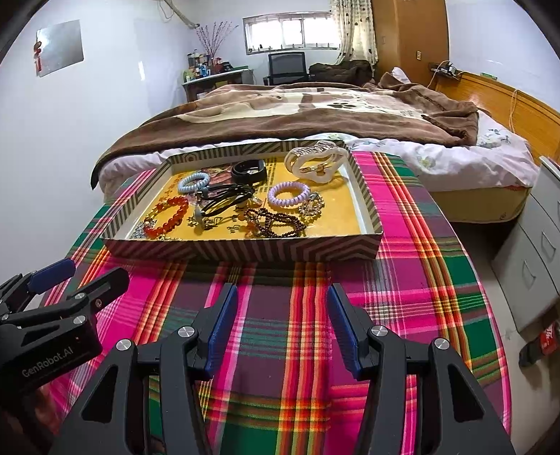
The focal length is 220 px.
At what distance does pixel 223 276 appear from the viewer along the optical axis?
0.203 m

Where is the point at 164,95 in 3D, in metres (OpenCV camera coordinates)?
(-1.160, -1.336, 1.701)

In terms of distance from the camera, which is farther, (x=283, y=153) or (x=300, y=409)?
(x=283, y=153)

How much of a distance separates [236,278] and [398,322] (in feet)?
0.493

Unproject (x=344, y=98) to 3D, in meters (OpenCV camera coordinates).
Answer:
(0.369, -0.744, 1.076)

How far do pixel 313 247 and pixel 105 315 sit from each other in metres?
0.234

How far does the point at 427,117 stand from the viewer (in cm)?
81.1

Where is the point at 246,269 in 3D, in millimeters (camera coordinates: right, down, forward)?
(-32, 40, 207)

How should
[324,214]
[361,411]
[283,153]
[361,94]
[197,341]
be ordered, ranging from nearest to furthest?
[197,341]
[361,411]
[324,214]
[283,153]
[361,94]

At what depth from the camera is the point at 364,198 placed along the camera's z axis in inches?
9.37

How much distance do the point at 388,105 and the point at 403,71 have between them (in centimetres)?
88.0

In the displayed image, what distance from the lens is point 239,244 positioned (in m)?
0.190

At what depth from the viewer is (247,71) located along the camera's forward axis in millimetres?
2043

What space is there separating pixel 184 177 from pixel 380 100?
1.275 metres

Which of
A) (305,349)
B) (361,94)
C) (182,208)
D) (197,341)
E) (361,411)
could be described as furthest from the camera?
(361,94)

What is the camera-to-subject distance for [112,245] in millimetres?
216

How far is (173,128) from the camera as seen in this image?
0.742 meters

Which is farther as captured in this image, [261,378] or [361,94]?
[361,94]

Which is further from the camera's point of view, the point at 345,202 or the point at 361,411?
the point at 345,202

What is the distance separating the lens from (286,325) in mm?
161

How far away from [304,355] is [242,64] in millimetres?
2952

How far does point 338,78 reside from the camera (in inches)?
72.09

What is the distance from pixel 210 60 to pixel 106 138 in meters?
1.735
